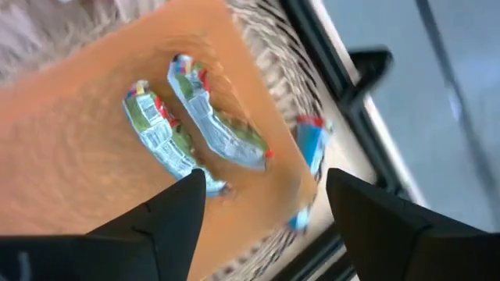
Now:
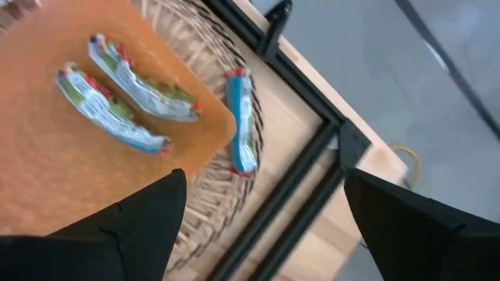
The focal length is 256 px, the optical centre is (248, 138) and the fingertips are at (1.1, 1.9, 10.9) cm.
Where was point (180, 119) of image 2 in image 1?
[247, 166]
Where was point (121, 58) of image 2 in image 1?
[202, 86]
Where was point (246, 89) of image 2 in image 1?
[322, 144]
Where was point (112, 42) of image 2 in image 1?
[196, 66]
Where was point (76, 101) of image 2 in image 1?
[139, 128]
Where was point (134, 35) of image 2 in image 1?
[215, 56]
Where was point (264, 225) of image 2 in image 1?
[302, 278]
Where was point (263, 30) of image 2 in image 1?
[351, 78]
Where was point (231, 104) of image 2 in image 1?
[301, 156]
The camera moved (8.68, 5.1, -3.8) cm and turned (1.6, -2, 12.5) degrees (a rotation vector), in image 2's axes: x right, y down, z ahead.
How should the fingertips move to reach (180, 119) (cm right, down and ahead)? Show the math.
Match in image 1: (247, 166)
Lens distortion: small
Corrected for the turn = (247, 166) rotated by (-1.6, 2, -12.5) degrees = (263, 172)
Shift in x = 263 - 180 = 83 px
Pixels from centre = 263 - 248 = 15 px
Depth = (focal length * move right - pixels from centre * move ahead) / shift = (256 * 8.68 - 15 * (-3.8)) / 83 = (2222.08 - (-57)) / 83 = 2279.08 / 83 = 27.5 cm
Right of the camera = (x - centre x) * depth / focal length = (180 - 248) * 27.5 / 256 = -7.3 cm
Down from the camera = (y - centre y) * depth / focal length = (119 - 138) * 27.5 / 256 = -2.0 cm
Offset = (right, down, depth) - fingertips = (-7.3, -2.0, 27.5) - (1.1, 1.9, 10.9) = (-8.4, -3.9, 16.6) cm
Between the fingers? no
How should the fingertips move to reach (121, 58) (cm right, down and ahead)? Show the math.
Match in image 1: (202, 86)
Lens distortion: small
Corrected for the turn = (202, 86) rotated by (-1.6, 2, -12.5) degrees = (202, 104)
Shift in x = 202 - 121 = 81 px
Pixels from centre = 202 - 248 = -46 px
Depth = (focal length * move right - pixels from centre * move ahead) / shift = (256 * 8.68 - (-46) * (-3.8)) / 81 = (2222.08 - 174.8) / 81 = 2047.28 / 81 = 25.3 cm
Right of the camera: about -12.8 cm
Down from the camera: about -8.0 cm
Offset = (right, down, depth) - fingertips = (-12.8, -8.0, 25.3) - (1.1, 1.9, 10.9) = (-13.9, -9.9, 14.4) cm
Between the fingers? no
